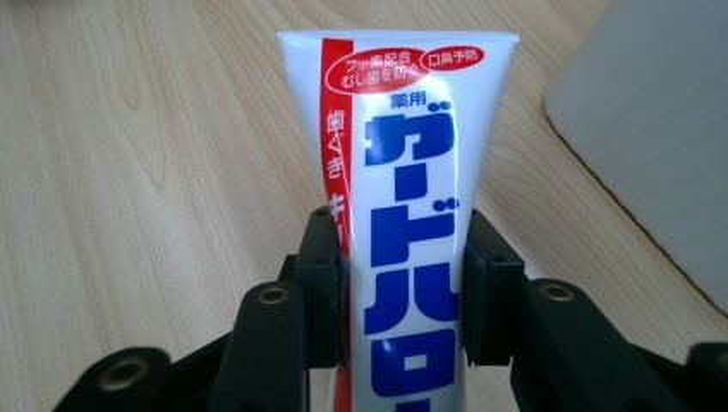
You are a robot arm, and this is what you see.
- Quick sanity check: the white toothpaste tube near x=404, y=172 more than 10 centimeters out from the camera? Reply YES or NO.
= NO
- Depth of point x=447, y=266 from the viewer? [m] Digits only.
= 0.079
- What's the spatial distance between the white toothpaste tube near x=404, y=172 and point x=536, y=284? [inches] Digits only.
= 1.3
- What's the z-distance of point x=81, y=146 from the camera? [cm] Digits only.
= 17.9
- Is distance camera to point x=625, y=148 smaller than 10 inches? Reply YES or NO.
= YES
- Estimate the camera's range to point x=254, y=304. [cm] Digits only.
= 6.5
